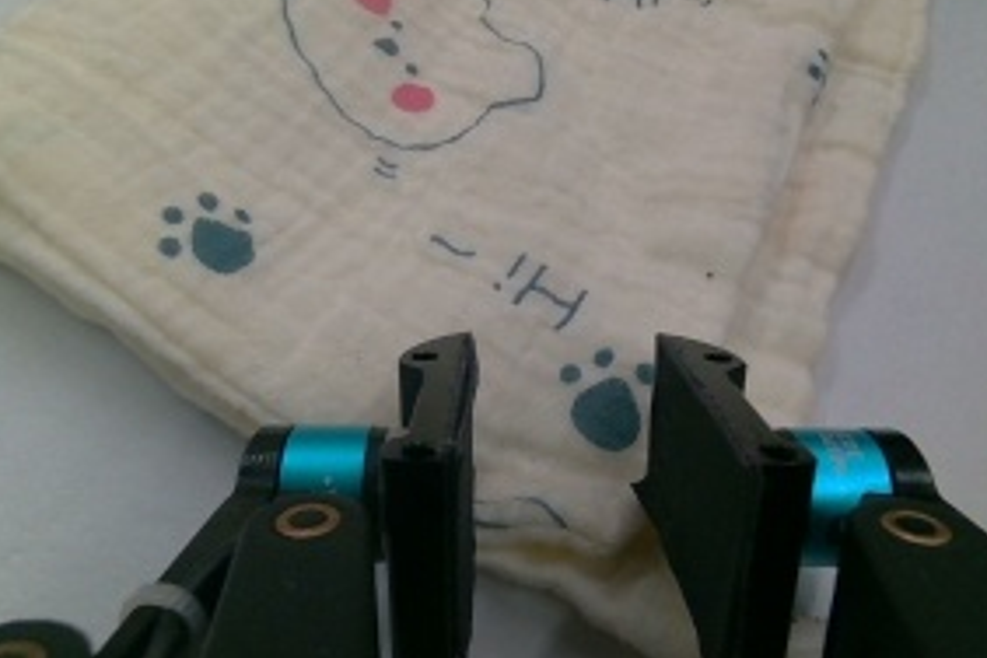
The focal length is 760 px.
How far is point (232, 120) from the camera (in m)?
0.129
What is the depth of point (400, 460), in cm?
7.2
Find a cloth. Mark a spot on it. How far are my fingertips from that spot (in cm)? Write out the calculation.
Where the fingertips would meet: at (555, 414), depth ≈ 11.4 cm
Cloth: at (449, 173), depth ≈ 13.8 cm
Forward = object depth − fingertip depth = 13.8 − 11.4 = 2.4 cm
Right of the fingertips ≈ -1.7 cm
Down from the fingertips ≈ -4.2 cm
Distance = √(forward² + right² + down²) = √(2.4² + (-1.7)² + (-4.2)²) = 5.1 cm
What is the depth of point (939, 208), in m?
0.162
